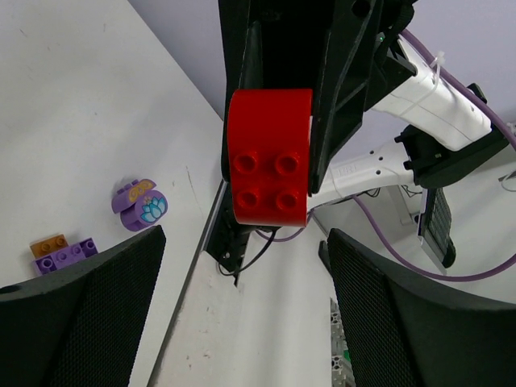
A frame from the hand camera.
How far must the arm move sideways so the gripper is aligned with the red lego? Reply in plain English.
Probably 1.1 centimetres right.
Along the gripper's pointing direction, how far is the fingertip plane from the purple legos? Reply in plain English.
7.5 centimetres.
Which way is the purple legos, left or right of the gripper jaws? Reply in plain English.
Confirmed: left.
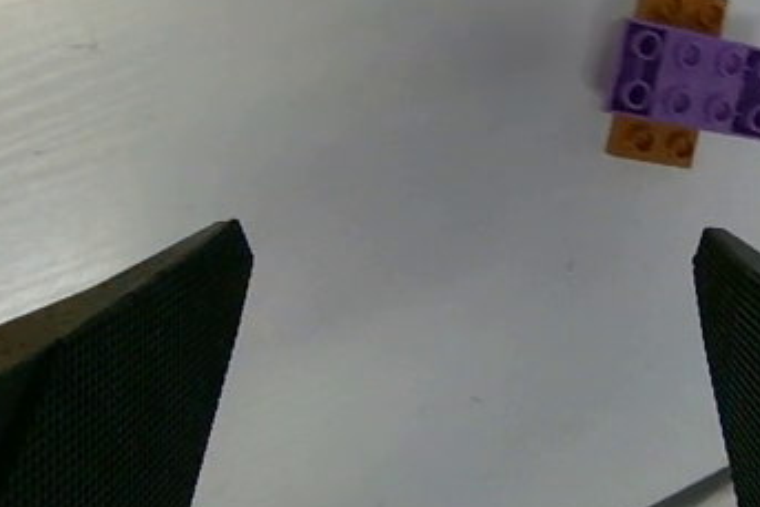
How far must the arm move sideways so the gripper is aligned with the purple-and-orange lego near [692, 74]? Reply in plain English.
Probably 6.8 centimetres right.
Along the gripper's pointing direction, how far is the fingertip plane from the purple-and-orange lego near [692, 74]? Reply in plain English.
11.9 centimetres.
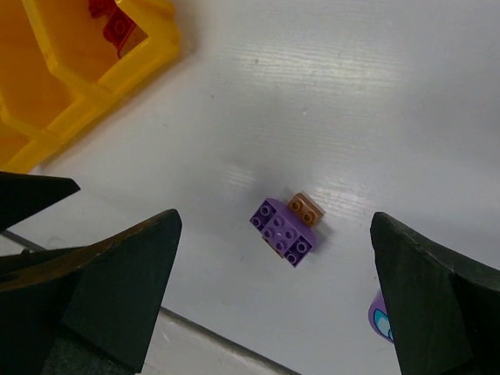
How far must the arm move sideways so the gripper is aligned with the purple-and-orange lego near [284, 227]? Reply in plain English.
Probably 0.4 centimetres right.
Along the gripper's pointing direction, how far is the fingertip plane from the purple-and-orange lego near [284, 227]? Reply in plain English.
8.7 centimetres.
